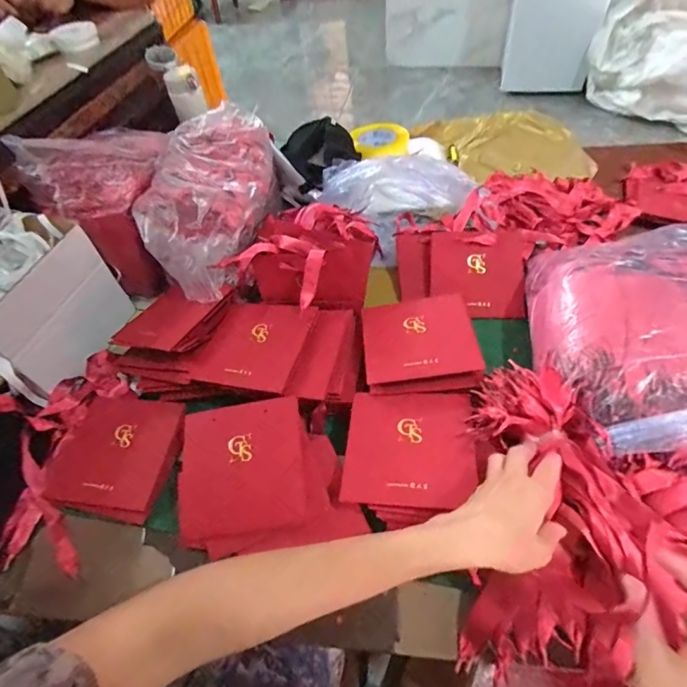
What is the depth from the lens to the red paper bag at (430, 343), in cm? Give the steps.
Edge pixels: (363, 350), (480, 350)
Physical size across the line of sight ≈ 15.2 cm
Size in the image = 480 - 363 = 117 px
Focal length ≈ 430 px
Depth = focal length · physical size / size in the image = 430 · 15.2 / 117 = 55.9 cm
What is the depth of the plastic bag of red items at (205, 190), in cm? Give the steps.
Edge pixels: (256, 116), (163, 269)
Physical size across the line of sight ≈ 28.0 cm
Size in the image = √((256 - 163)² + (269 - 116)²) = 179 px
Depth = focal length · physical size / size in the image = 430 · 28.0 / 179 = 67.3 cm
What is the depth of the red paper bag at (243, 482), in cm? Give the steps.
Edge pixels: (178, 525), (326, 486)
Physical size across the line of sight ≈ 17.3 cm
Size in the image = √((326 - 178)² + (525 - 486)²) = 153 px
Depth = focal length · physical size / size in the image = 430 · 17.3 / 153 = 48.6 cm
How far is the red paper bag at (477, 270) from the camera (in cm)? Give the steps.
Edge pixels: (429, 274), (524, 274)
Physical size across the line of sight ≈ 14.8 cm
Size in the image = 524 - 429 = 95 px
Depth = focal length · physical size / size in the image = 430 · 14.8 / 95 = 67.0 cm
